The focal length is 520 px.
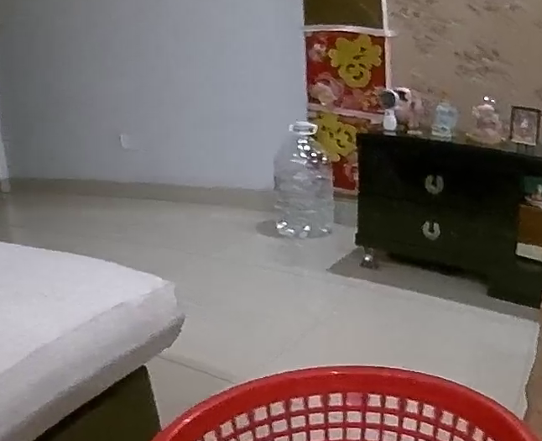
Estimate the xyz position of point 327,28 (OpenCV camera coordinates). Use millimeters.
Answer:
(229, -768, 1960)

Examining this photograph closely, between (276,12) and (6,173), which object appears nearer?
(276,12)

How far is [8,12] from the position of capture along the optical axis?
296.5 cm

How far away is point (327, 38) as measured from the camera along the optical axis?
1972mm

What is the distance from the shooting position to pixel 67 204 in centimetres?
275.4

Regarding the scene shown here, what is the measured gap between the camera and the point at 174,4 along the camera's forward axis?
2326 millimetres

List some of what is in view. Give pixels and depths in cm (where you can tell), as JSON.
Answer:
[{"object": "large water bottle", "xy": [301, 182]}, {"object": "dark TV cabinet", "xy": [467, 207], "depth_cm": 145.6}]

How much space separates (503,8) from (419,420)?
1.755m

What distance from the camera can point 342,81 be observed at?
1.994 m

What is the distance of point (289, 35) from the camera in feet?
6.814

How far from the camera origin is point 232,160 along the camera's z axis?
2418 millimetres

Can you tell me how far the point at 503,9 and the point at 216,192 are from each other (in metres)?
1.530

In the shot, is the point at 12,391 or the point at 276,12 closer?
the point at 12,391

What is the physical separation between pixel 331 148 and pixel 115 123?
127.7 centimetres

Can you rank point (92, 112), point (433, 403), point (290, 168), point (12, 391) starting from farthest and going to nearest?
point (92, 112) > point (290, 168) > point (12, 391) > point (433, 403)

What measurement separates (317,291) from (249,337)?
319 millimetres

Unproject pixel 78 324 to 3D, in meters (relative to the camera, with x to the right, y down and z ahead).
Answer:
(-0.186, 0.096, 0.470)

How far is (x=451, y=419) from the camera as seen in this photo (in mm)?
284
